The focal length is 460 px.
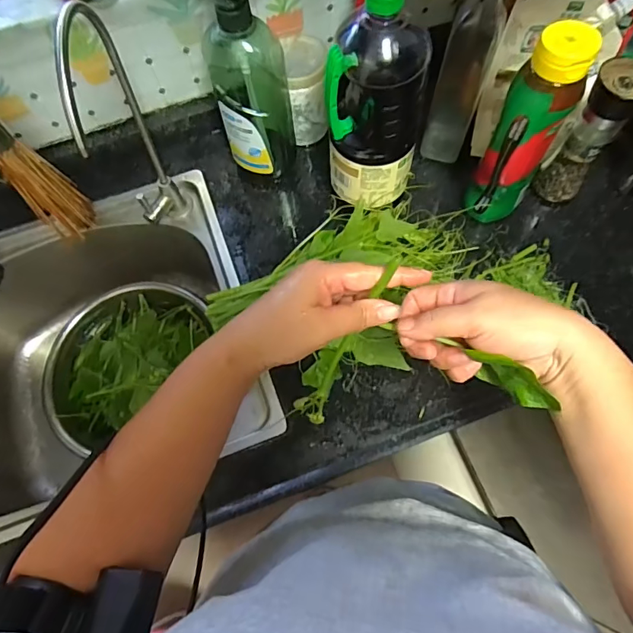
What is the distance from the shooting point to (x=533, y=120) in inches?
18.25

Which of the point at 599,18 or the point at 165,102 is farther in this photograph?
the point at 165,102

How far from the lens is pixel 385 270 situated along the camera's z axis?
32.2 centimetres

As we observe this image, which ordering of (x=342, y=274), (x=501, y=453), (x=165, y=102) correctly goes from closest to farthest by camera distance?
1. (x=342, y=274)
2. (x=165, y=102)
3. (x=501, y=453)

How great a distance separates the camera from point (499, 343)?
0.972ft

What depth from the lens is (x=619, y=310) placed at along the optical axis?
1.861 ft

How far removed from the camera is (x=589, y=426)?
0.284 meters

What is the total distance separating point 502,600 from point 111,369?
0.637 meters

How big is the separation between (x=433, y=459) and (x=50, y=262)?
1.018 meters

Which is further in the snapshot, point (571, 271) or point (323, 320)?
point (571, 271)

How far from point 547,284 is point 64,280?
765 mm

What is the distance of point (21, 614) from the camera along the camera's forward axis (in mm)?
256

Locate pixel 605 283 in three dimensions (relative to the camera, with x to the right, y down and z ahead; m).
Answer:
(0.370, -0.042, 0.584)

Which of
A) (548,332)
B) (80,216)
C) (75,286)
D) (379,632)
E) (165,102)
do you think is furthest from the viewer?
(75,286)

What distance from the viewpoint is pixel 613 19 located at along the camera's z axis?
1.770 feet

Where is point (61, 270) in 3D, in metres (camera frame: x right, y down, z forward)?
(-0.435, -0.080, 0.786)

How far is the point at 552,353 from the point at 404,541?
0.157 m

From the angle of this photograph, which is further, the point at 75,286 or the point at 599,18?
the point at 75,286

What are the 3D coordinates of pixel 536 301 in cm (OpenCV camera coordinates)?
(14.1, -1.0, 29.2)

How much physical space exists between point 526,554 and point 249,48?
0.550 metres

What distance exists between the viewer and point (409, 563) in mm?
279

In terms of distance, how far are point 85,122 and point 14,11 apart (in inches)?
5.35

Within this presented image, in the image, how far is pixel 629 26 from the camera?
0.559m
